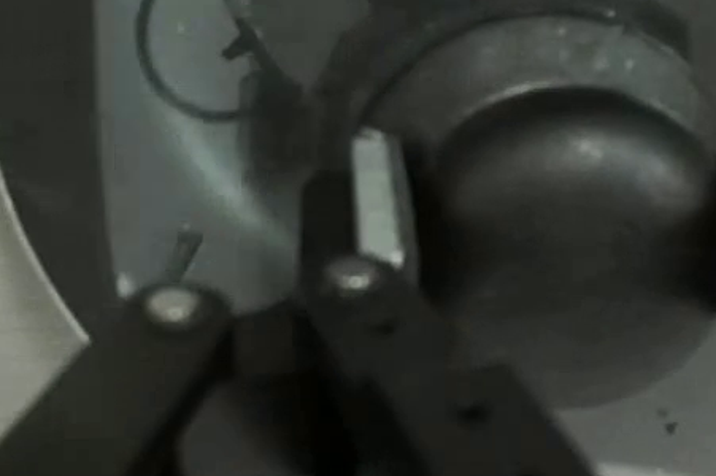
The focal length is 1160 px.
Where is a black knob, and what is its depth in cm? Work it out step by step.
Pixel: (572, 194)
Endpoints: (511, 18), (635, 390)
Span in pixels = √((635 - 511)² + (390 - 18)²) = 392 px
Actual span ≈ 5.6 cm
Depth = focal length × actual span / span in pixels = 1160 × 5.6 / 392 = 16.6 cm
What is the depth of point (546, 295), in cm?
15.6
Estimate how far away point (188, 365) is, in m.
0.109
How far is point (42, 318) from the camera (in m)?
0.407
